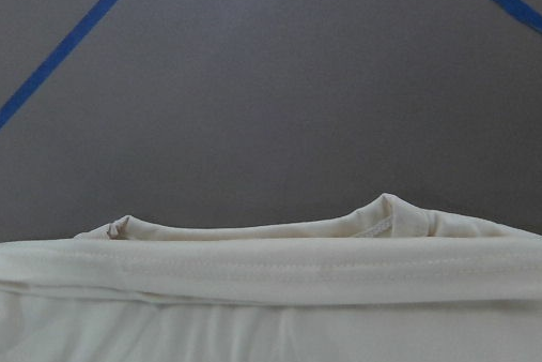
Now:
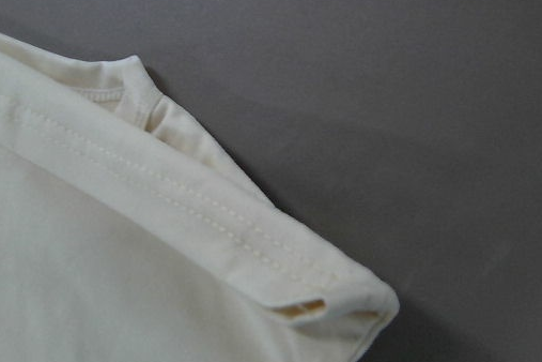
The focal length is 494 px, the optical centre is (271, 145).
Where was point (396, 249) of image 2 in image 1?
out of view
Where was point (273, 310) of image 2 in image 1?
out of view
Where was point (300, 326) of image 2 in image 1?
out of view
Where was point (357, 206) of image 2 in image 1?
out of view
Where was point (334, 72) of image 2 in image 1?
out of view
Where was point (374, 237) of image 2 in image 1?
out of view
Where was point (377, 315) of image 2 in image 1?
out of view
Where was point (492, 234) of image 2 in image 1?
out of view
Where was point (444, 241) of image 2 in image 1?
out of view
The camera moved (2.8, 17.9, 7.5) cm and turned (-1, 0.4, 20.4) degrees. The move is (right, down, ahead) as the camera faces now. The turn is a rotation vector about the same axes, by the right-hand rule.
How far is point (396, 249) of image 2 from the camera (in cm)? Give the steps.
In image 1: out of view, so can't triangulate
Depth by eye: about 17.8 cm
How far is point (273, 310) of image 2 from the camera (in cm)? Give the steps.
In image 1: out of view, so can't triangulate
Depth by eye: about 16.2 cm
